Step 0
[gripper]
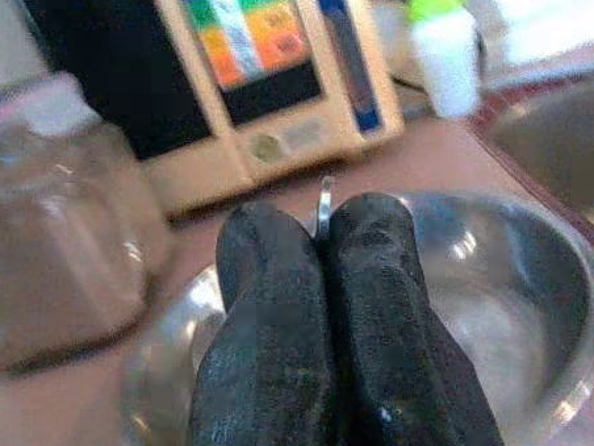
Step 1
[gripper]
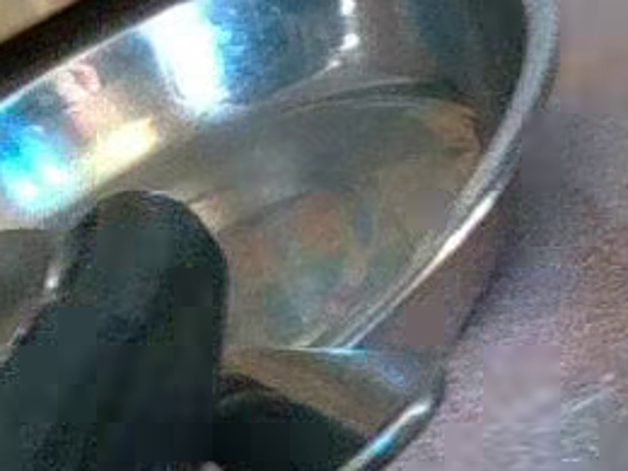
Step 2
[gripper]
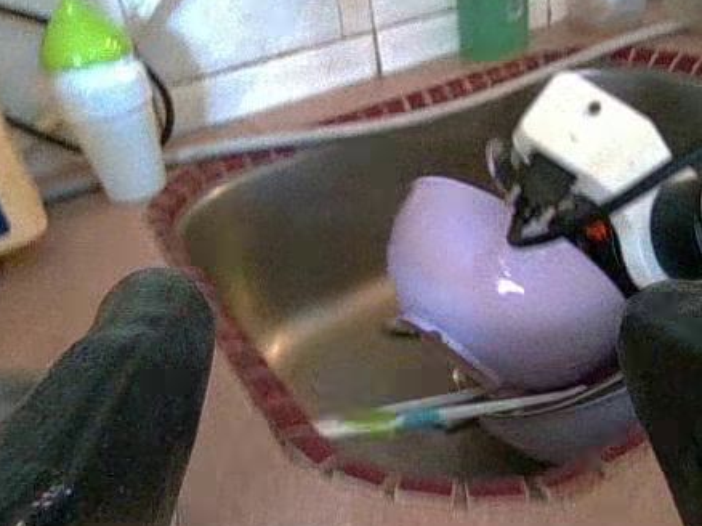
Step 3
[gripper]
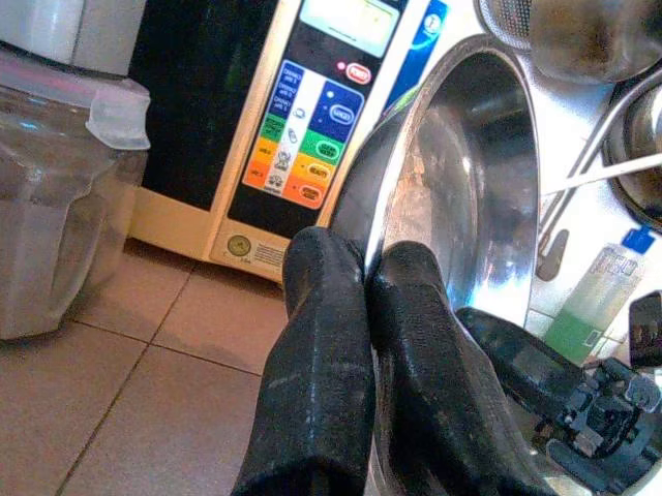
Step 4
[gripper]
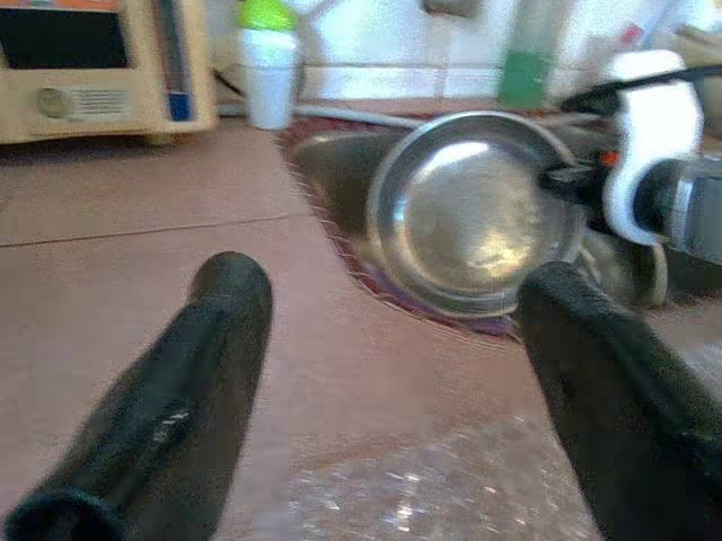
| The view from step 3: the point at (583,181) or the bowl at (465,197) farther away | The point at (583,181) |
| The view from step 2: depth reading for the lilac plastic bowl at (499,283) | 28.0 cm |
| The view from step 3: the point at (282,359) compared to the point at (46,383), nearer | The point at (282,359) |
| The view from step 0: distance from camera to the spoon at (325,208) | 10.3 cm |
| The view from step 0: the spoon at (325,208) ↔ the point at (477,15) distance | 46.4 cm |
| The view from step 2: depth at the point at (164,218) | 37.6 cm |
